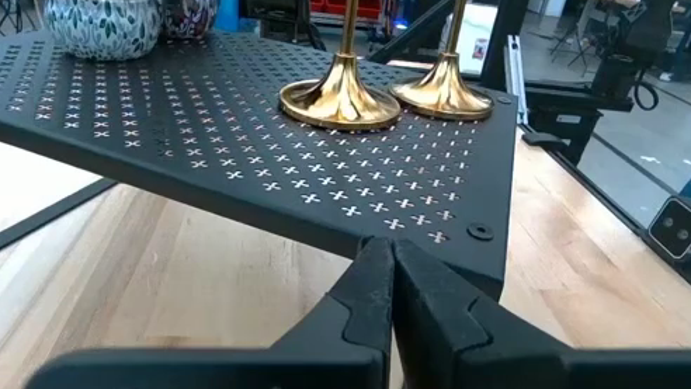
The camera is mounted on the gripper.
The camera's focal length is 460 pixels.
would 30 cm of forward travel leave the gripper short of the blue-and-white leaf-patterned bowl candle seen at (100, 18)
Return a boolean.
False
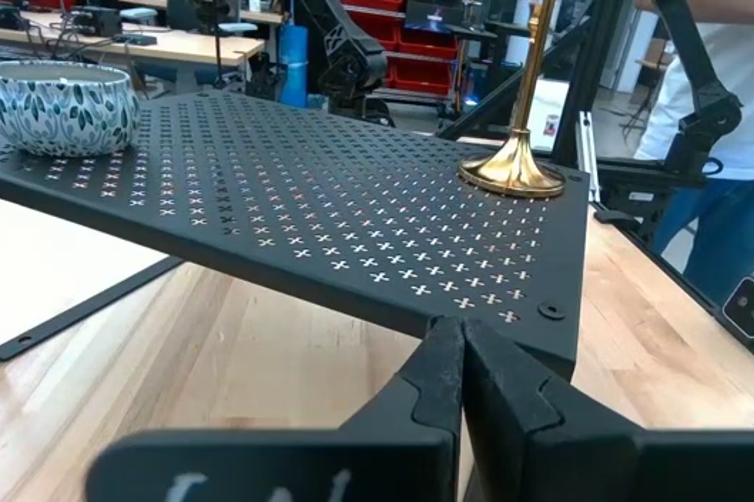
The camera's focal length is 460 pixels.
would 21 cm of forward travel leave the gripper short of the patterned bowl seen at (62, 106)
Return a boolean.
False
